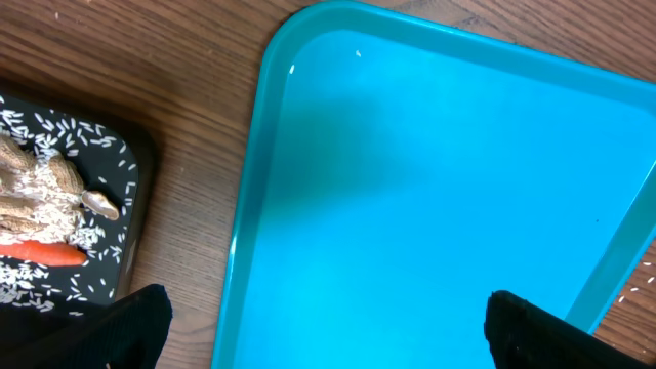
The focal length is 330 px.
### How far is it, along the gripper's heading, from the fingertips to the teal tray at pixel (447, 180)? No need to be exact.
0.15 m

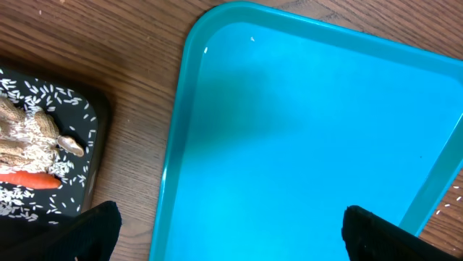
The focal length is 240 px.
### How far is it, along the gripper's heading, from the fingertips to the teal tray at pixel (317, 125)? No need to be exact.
0.15 m

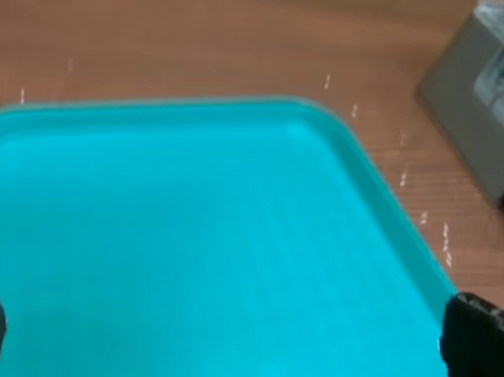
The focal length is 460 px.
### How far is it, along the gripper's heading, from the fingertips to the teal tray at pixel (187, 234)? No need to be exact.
0.18 m

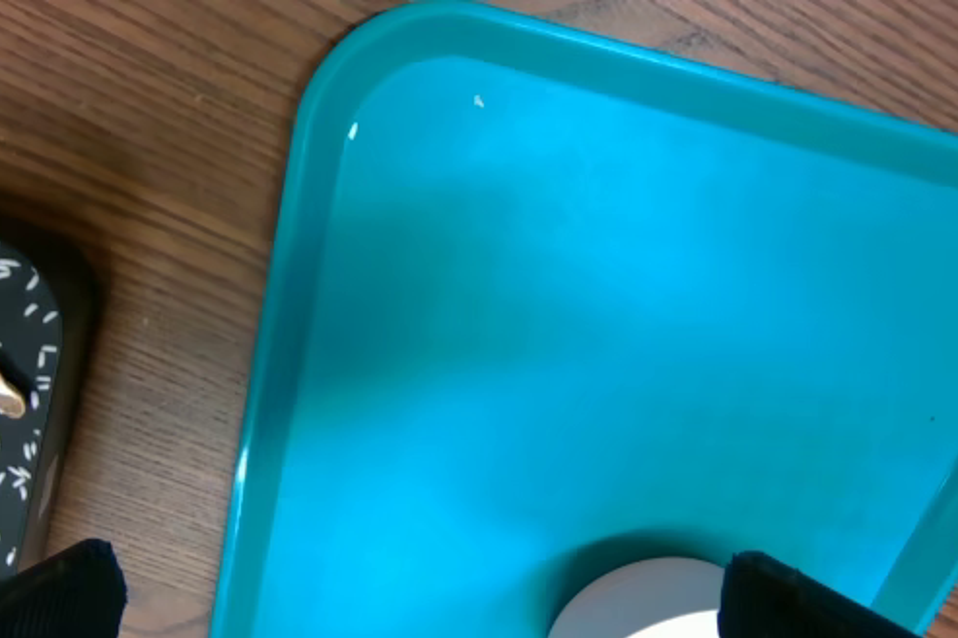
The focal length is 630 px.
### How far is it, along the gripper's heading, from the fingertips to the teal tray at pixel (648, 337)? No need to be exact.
0.15 m

